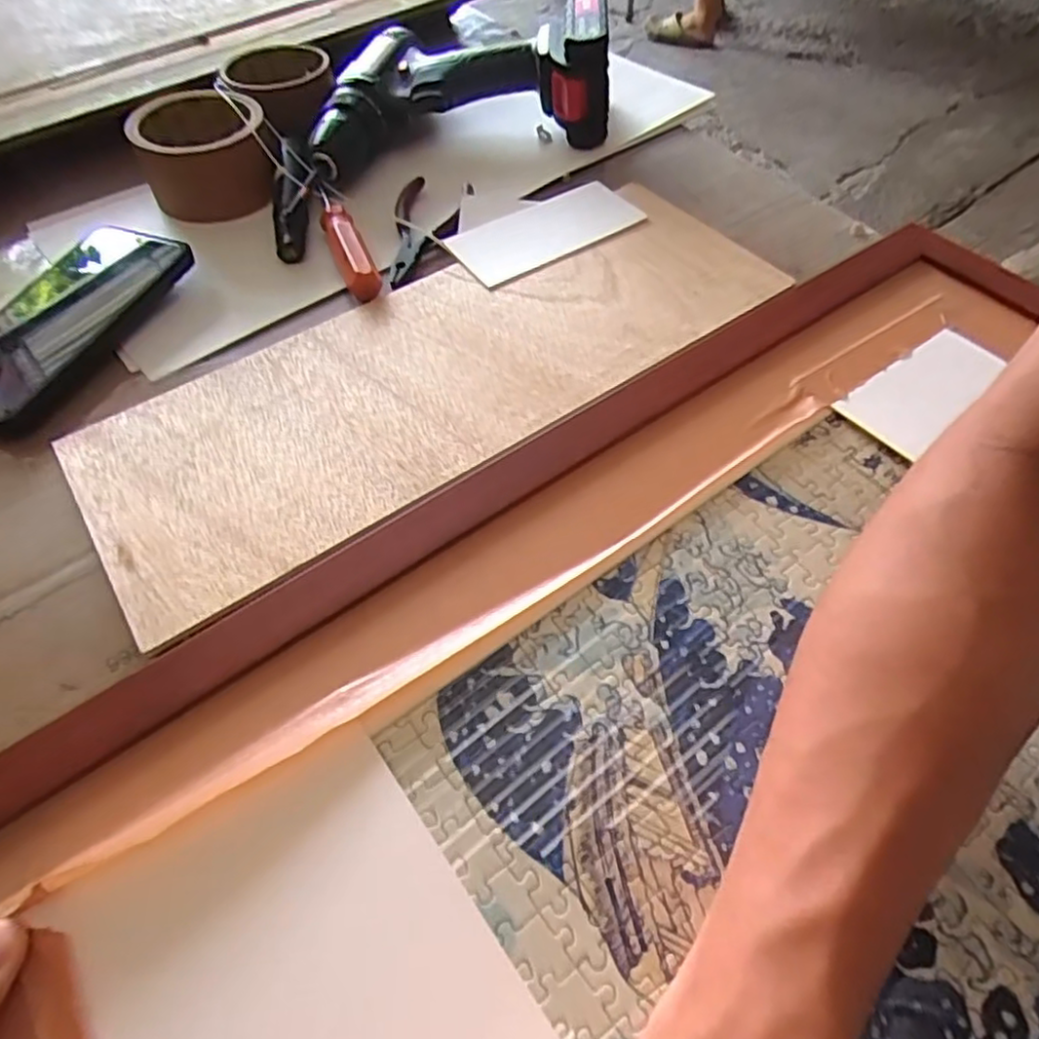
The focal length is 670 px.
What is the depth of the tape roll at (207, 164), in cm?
48.0
